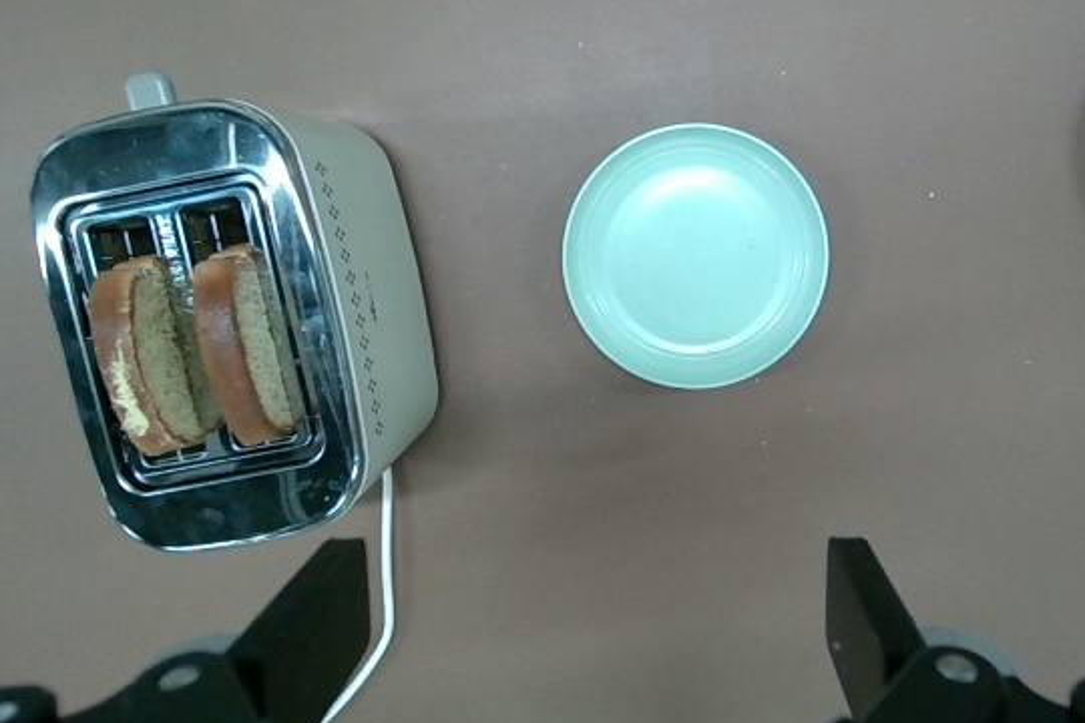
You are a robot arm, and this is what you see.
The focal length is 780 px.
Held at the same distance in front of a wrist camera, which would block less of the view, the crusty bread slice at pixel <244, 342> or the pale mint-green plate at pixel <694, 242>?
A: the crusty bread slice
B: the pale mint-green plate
A
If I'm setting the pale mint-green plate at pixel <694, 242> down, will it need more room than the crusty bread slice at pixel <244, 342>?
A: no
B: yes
B
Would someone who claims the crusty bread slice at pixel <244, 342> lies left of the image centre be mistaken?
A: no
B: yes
A
